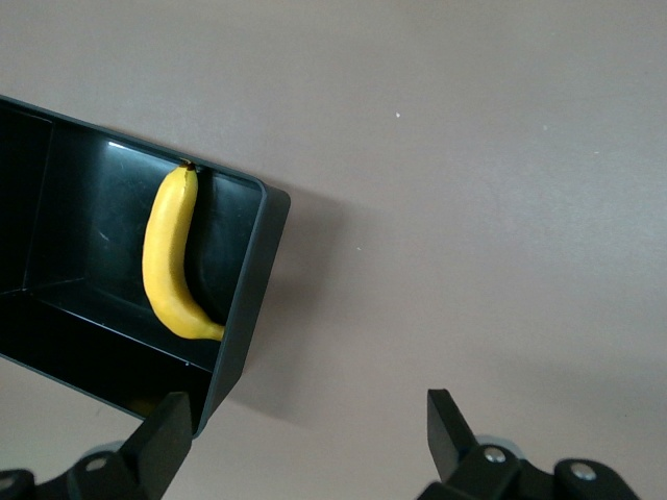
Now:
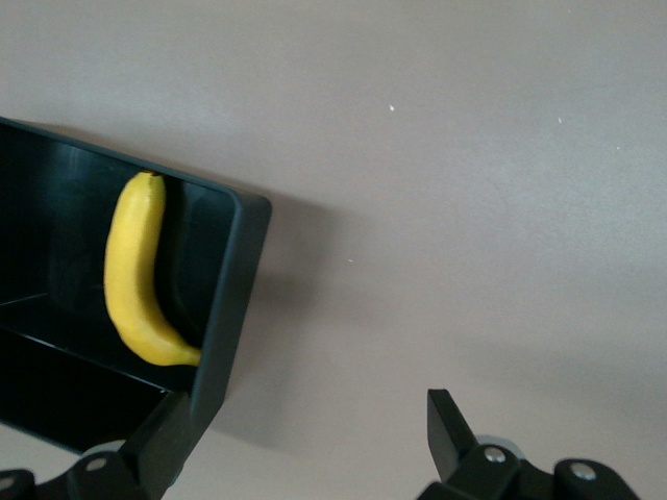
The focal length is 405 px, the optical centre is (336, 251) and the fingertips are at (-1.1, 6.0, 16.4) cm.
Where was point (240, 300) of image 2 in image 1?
[260, 280]
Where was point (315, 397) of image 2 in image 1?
[324, 375]
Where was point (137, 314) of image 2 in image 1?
[169, 290]
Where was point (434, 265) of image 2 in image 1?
[433, 254]
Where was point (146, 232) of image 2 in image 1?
[180, 219]
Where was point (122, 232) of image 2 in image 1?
[159, 219]
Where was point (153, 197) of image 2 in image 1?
[188, 188]
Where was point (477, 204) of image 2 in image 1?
[472, 200]
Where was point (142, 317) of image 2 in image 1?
[173, 293]
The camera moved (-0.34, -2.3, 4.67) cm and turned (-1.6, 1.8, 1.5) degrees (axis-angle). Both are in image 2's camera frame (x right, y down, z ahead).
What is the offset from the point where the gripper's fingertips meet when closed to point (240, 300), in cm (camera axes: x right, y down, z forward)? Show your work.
Same point in image 1: (260, 280)
Lens distortion: small
With the camera's turn undone = (260, 280) rotated by (1.6, -1.8, -1.5) degrees = (248, 271)
Parallax in y = 271 - 300 = -29 px
Pixels from centre = 271 - 251 = 20 px
Depth = (focal length × move down - pixels from centre × move ahead) / parallax = (405 × (-2.3) - 20 × 4.67) / (-29) = (-931.5 - 93.4) / (-29) = -1024.9 / (-29) = 35.3 cm
Right of the camera = (x - centre x) × depth / focal length = (240 - 336) × 35.3 / 405 = -8.4 cm
Down from the camera = (y - centre y) × depth / focal length = (300 - 251) × 35.3 / 405 = 4.3 cm
From the fingertips = (right, down, depth) - fingertips = (-8.4, 4.3, 35.3) - (-1.1, 6.0, 16.4) = (-7.3, -1.7, 18.9) cm
Between the fingers? no
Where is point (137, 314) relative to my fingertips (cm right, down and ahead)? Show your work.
Same point in image 1: (169, 290)
Lens distortion: small
With the camera's turn undone = (169, 290) rotated by (1.6, -1.8, -1.5) degrees = (155, 284)
Parallax in y = 284 - 314 = -30 px
Pixels from centre = 284 - 251 = 33 px
Depth = (focal length × move down - pixels from centre × move ahead) / parallax = (405 × (-2.3) - 33 × 4.67) / (-30) = (-931.5 - 154.11) / (-30) = -1085.61 / (-30) = 36.2 cm
Right of the camera ≈ -18.0 cm
Down from the camera ≈ 5.6 cm
From the fingertips = (right, down, depth) - fingertips = (-18.0, 5.6, 36.2) - (-1.1, 6.0, 16.4) = (-16.9, -0.4, 19.8) cm
Between the fingers? no
